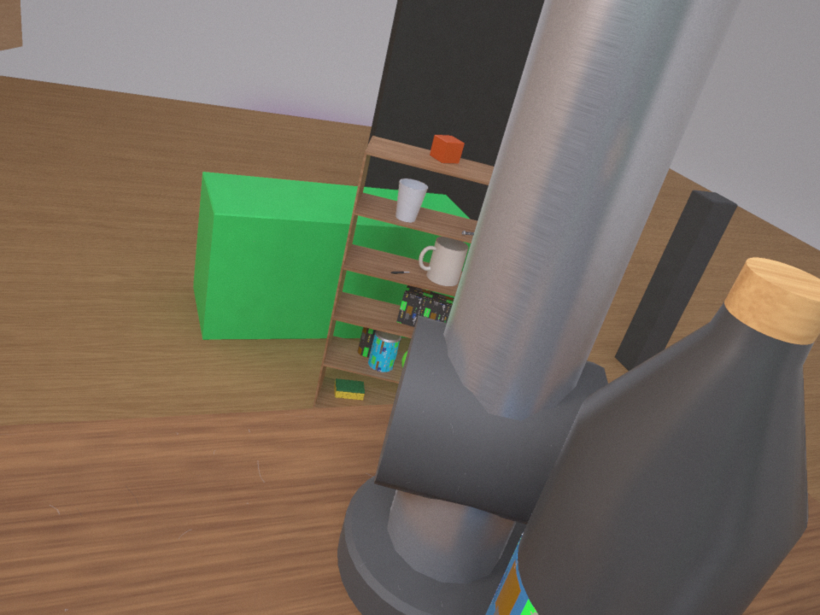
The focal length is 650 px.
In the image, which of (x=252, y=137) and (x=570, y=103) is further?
(x=252, y=137)

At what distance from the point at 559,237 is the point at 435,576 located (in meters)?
0.24

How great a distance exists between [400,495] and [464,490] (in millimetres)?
71

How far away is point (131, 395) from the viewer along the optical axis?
1748mm

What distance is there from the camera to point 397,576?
40.8cm

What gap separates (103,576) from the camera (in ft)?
1.31

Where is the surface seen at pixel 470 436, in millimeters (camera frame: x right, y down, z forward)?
(32, 70, 348)

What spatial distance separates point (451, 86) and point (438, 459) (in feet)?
9.60

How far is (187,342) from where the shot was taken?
2009 millimetres

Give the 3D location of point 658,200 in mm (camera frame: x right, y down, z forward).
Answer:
(1881, -810, 4889)

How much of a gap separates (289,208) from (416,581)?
1.68m

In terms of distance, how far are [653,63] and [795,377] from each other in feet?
0.45

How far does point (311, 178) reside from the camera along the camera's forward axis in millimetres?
3526

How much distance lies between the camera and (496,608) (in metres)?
0.30

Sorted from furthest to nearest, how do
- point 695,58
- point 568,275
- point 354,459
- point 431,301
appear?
point 431,301
point 354,459
point 568,275
point 695,58

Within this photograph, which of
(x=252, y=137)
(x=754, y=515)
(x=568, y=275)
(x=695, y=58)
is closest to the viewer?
(x=754, y=515)

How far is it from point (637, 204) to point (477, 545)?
22.7 centimetres

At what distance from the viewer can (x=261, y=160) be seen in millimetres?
3601

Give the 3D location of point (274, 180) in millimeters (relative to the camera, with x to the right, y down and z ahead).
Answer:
(-451, -423, 2157)

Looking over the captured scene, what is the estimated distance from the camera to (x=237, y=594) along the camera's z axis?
41.1 cm

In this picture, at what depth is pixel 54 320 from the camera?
6.385 ft

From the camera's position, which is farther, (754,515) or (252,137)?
(252,137)
